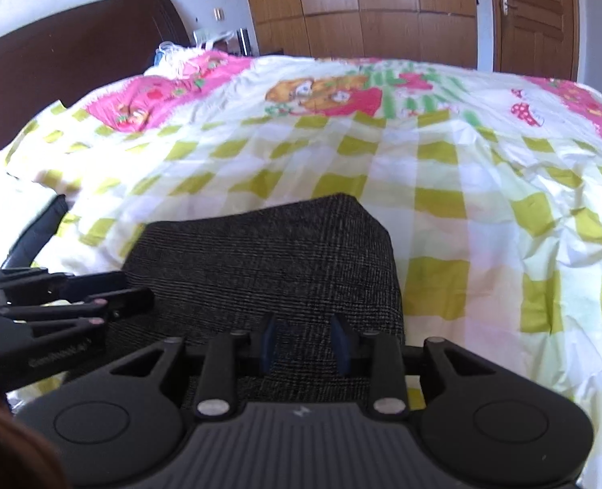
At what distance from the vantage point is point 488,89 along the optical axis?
0.59 metres

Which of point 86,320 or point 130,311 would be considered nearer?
point 86,320

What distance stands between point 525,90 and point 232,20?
6.647ft

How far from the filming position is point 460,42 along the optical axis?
1.58 meters

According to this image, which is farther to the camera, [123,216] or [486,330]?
[123,216]

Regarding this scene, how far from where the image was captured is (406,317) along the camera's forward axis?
21.4 centimetres

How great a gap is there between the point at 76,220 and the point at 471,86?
3.103ft

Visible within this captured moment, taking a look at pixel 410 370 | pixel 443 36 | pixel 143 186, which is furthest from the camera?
pixel 443 36

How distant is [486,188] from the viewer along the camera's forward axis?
300mm

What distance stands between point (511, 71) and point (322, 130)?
8.995 feet

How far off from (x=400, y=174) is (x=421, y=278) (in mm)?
160

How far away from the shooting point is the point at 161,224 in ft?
0.80

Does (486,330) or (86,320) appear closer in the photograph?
(86,320)

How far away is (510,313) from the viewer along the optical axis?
197mm

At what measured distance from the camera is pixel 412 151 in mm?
387

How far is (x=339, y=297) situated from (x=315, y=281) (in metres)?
0.02

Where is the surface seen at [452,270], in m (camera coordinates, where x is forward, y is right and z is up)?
(0.233, 0.129, -0.022)

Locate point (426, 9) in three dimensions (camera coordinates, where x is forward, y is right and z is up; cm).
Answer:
(149.0, 88.6, 166.2)

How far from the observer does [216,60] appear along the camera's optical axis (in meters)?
1.12

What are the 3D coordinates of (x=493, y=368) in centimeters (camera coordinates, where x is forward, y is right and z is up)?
(6.3, 5.2, -3.3)

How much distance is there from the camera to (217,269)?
21.8cm

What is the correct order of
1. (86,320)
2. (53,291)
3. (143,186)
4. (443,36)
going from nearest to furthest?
1. (86,320)
2. (53,291)
3. (143,186)
4. (443,36)

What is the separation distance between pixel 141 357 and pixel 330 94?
0.71 m
